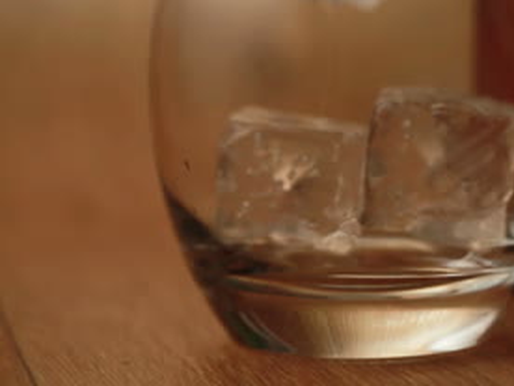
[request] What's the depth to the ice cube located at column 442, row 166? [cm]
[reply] About 52.0 cm.
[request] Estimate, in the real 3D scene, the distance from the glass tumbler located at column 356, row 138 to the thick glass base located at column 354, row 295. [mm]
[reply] I get 35 mm.
